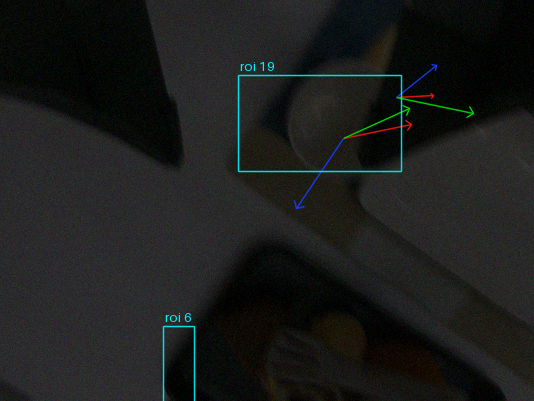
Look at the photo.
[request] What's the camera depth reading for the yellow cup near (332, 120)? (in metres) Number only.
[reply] 0.312
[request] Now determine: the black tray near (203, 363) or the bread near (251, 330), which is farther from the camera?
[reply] black tray
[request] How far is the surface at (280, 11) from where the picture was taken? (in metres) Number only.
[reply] 0.304
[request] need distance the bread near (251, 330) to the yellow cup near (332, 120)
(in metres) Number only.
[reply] 0.224
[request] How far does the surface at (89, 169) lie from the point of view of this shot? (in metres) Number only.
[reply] 0.352
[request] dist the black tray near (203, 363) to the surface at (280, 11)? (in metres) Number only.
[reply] 0.393
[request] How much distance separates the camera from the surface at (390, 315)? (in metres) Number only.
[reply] 0.350
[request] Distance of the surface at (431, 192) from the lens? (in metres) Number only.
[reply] 0.316
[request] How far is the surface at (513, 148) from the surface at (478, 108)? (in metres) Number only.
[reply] 0.284
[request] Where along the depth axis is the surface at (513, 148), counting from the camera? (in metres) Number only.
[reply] 0.299
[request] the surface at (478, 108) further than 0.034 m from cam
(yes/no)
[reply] Yes.
